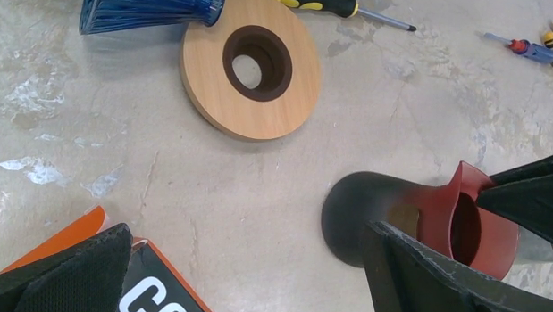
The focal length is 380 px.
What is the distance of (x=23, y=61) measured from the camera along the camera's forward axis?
0.814 feet

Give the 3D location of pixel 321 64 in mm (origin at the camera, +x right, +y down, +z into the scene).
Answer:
(43, -87, 369)

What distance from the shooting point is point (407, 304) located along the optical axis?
102 mm

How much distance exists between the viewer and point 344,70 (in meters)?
0.382

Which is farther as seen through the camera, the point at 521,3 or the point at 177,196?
the point at 521,3

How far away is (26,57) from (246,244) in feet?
0.674

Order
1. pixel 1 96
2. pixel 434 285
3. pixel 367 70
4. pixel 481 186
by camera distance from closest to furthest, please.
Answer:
pixel 434 285 < pixel 1 96 < pixel 481 186 < pixel 367 70

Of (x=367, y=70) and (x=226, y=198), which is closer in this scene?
(x=226, y=198)

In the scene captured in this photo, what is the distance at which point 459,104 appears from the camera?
0.468 metres

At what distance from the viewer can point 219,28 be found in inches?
11.44

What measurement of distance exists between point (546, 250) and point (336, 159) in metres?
0.258

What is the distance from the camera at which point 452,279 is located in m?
0.087

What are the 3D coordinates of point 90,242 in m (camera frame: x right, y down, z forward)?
(-0.055, 0.026, 0.112)

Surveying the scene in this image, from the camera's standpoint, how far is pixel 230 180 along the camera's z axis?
311mm

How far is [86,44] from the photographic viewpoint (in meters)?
0.268

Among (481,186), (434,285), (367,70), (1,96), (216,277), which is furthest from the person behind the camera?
(367,70)

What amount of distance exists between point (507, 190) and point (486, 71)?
308 mm

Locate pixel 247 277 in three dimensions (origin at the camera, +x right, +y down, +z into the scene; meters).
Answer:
(-0.024, 0.099, 0.310)

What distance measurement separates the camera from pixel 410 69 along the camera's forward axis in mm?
430

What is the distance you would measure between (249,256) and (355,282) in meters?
0.116

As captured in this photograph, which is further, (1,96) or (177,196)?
(177,196)

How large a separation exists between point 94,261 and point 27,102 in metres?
0.186

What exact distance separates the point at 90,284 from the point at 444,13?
0.492 m
